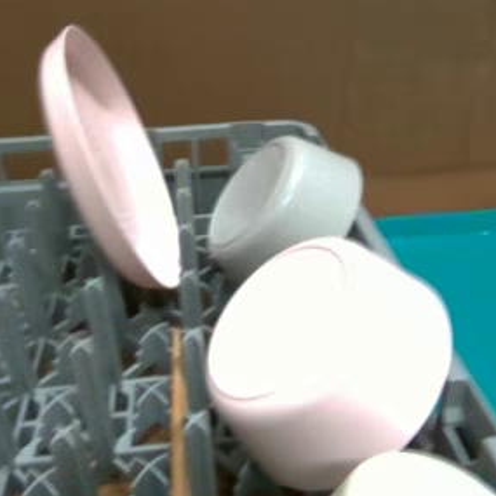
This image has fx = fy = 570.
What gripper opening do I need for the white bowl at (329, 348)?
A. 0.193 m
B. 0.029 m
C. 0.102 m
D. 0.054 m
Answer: C
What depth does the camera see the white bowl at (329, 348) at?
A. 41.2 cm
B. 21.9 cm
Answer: B
